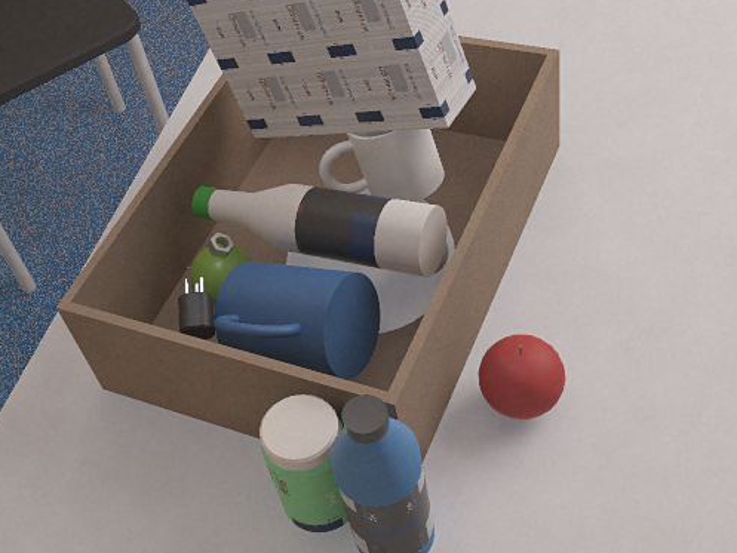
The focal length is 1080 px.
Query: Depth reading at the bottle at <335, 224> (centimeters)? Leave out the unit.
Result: 90.2
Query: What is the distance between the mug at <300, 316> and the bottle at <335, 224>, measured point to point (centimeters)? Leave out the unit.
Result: 9.2
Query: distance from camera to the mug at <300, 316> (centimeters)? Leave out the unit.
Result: 85.7
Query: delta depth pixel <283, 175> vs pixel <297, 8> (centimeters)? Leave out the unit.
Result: 22.1
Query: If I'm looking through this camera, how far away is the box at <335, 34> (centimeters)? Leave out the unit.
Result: 88.2
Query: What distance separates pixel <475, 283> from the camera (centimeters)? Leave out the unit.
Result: 89.9
